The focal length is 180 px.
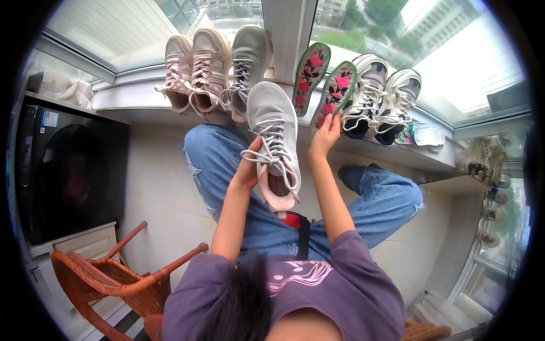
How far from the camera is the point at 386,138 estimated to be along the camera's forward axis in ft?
1.249

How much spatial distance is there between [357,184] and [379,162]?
35.7cm

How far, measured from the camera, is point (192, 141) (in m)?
0.360

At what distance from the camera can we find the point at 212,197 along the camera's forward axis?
393 mm

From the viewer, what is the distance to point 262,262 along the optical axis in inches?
11.50

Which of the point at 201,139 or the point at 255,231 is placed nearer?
the point at 201,139

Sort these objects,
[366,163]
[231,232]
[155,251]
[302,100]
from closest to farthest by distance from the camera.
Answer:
[231,232] → [302,100] → [366,163] → [155,251]

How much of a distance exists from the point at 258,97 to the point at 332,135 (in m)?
0.185

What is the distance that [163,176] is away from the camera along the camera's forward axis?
2.900ft

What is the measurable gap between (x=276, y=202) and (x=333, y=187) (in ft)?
0.482

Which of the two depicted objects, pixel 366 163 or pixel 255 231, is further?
pixel 366 163

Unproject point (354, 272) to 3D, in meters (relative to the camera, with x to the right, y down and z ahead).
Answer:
(0.137, 0.174, 0.225)

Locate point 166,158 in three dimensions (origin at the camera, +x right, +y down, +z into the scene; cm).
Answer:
(-61.3, -4.7, 89.3)

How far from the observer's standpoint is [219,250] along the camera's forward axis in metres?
0.338

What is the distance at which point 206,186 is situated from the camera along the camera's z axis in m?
0.379

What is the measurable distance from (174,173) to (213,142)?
26.41 inches

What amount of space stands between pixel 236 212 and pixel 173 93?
1.201 ft

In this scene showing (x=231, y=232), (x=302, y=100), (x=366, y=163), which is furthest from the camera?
(x=366, y=163)

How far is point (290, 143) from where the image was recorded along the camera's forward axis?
309mm

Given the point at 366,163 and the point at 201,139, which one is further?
the point at 366,163

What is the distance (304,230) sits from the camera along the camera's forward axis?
0.456m

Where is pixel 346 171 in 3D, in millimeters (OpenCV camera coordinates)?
(303, 18, 660)

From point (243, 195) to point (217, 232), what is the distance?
0.103m
